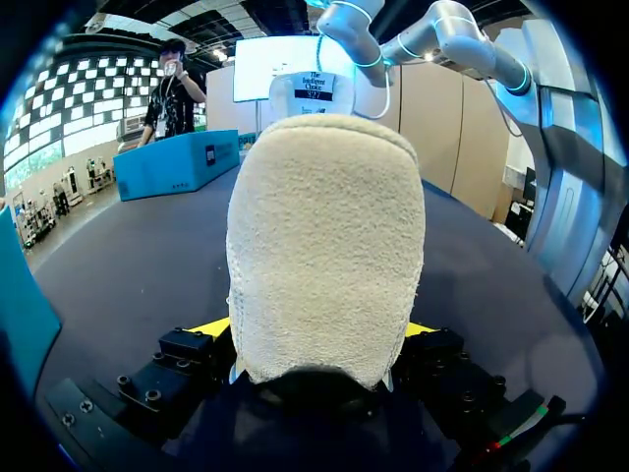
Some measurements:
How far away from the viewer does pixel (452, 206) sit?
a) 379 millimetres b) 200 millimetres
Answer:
a
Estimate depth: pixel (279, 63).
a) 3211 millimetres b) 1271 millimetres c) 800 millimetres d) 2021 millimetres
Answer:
b
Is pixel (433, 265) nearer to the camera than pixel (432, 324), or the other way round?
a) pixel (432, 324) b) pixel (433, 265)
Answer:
a
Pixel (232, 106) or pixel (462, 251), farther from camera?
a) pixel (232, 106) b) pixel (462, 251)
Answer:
a
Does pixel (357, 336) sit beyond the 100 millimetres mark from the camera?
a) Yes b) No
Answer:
b
